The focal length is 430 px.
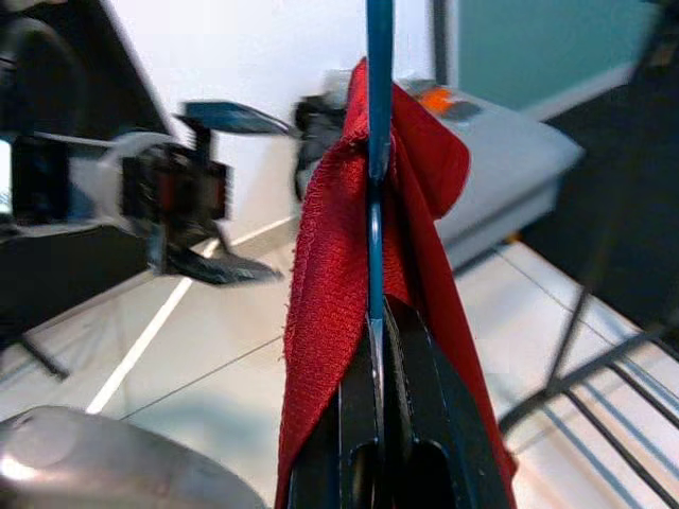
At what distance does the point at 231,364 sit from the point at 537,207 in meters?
0.882

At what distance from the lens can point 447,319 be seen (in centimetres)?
12.0

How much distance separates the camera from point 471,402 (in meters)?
0.073

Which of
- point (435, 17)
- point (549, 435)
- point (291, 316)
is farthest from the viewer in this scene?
point (435, 17)

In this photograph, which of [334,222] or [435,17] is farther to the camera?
[435,17]

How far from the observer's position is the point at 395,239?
115mm

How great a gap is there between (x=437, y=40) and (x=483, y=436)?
1.309 meters

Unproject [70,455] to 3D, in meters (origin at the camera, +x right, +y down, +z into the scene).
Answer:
(-0.249, 0.191, 0.388)

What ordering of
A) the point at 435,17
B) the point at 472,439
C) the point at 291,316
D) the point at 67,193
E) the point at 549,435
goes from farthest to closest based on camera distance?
the point at 435,17 > the point at 549,435 > the point at 67,193 > the point at 291,316 > the point at 472,439

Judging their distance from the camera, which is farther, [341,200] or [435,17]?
[435,17]

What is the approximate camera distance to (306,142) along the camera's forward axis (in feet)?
3.713

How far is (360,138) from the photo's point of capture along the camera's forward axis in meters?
0.105

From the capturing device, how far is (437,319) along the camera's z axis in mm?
120

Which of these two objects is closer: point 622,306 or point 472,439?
point 472,439

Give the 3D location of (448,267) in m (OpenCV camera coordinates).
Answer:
(0.030, 0.006, 0.119)

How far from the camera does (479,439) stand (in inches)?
2.63

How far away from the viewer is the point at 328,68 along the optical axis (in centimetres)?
113.5

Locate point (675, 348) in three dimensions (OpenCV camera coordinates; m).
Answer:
(0.705, 0.212, 0.891)

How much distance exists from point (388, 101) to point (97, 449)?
17.94 inches

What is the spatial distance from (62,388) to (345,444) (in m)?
1.419

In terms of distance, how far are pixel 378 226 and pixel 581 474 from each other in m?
0.945

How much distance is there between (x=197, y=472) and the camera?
459 mm

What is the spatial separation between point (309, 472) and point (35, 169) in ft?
0.978
